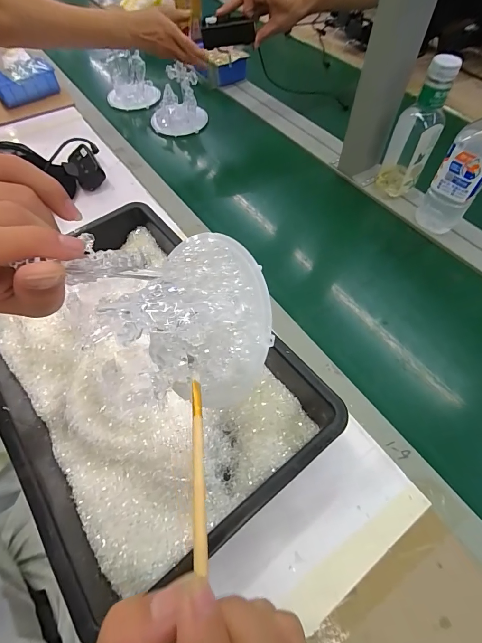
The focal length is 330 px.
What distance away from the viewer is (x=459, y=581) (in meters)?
0.32

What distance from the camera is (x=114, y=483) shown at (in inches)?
13.70

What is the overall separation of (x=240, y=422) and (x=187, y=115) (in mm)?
707

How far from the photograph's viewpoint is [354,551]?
0.33 m

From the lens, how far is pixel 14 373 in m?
0.40

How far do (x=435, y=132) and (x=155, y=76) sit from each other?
881 millimetres

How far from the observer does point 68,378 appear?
40.7 centimetres

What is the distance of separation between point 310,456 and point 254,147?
2.195 ft

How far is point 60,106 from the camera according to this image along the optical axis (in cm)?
82.4

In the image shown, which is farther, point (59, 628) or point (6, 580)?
point (59, 628)

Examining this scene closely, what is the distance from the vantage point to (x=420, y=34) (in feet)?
1.62

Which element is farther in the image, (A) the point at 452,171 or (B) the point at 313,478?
(A) the point at 452,171

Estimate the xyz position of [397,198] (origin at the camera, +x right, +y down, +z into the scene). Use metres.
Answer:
(0.293, -0.230, 0.617)

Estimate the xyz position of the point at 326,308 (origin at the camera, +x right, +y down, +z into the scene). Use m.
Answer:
(0.263, -0.040, 1.019)

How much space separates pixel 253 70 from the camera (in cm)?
84.3

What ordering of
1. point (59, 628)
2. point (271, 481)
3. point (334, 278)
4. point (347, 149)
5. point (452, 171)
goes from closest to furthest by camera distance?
1. point (271, 481)
2. point (59, 628)
3. point (452, 171)
4. point (347, 149)
5. point (334, 278)

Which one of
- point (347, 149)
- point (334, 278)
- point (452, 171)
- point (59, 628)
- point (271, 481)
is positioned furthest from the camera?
point (334, 278)

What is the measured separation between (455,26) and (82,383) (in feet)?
4.06

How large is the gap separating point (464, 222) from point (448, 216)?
0.169 ft

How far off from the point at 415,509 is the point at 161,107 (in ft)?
3.00

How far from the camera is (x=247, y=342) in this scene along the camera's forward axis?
0.22 metres

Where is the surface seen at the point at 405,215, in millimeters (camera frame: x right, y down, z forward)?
(303, -194, 606)

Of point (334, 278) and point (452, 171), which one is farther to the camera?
point (334, 278)
